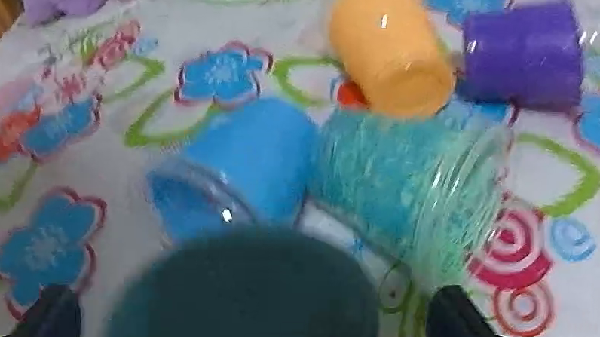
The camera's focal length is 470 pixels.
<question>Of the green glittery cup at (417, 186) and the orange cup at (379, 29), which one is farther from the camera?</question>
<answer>orange cup</answer>
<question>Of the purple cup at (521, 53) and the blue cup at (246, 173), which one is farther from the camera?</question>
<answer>purple cup</answer>
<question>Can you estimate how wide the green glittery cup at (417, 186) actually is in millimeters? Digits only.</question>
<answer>59</answer>
